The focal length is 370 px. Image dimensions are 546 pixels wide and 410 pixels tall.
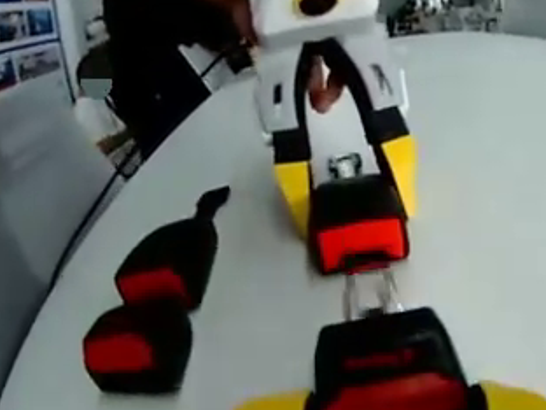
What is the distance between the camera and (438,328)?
10.9 centimetres

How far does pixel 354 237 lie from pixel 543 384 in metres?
0.115

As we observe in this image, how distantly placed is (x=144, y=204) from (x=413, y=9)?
243.79 inches

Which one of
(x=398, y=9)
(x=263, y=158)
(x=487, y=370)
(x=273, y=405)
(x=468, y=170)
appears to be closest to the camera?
(x=273, y=405)

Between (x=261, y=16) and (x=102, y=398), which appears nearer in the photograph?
(x=102, y=398)

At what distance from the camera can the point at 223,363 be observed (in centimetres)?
16.5

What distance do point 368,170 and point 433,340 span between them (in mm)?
214

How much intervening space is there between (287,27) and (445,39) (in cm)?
124.4

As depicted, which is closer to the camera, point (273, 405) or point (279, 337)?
point (273, 405)

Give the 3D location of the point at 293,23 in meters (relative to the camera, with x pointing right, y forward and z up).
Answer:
(0.006, 0.199, 0.105)

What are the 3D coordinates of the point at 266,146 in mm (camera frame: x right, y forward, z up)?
(-9, 430, 68)

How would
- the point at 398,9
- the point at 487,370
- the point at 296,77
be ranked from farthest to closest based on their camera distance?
the point at 398,9
the point at 296,77
the point at 487,370

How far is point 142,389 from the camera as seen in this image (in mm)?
150

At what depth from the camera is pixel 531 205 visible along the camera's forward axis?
0.195 meters

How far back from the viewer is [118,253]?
30.2 centimetres

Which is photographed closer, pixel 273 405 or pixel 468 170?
pixel 273 405

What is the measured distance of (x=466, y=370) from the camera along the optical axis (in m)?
0.119

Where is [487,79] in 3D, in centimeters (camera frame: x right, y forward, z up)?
(34.2, 51.4, 21.8)

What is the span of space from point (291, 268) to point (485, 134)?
245 mm

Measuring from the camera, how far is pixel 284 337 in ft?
0.552

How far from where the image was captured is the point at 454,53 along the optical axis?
82.5 cm

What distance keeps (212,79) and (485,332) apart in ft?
3.904

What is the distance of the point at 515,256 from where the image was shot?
0.163 metres
